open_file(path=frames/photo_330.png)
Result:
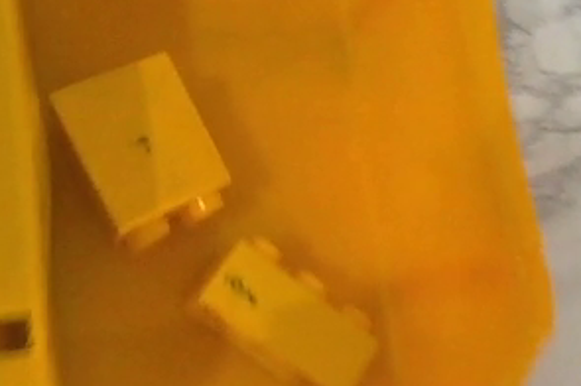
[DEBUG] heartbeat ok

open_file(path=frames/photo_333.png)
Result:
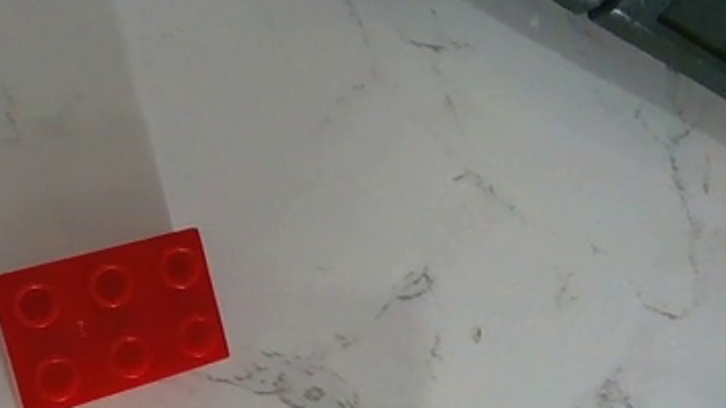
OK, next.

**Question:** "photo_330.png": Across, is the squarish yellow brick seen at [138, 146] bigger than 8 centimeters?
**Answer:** No.

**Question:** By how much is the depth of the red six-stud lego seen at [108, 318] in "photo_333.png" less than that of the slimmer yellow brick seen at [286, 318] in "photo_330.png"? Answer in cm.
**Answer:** 3.3 centimeters.

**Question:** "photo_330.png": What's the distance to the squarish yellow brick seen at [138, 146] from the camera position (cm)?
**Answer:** 19.7 centimeters.

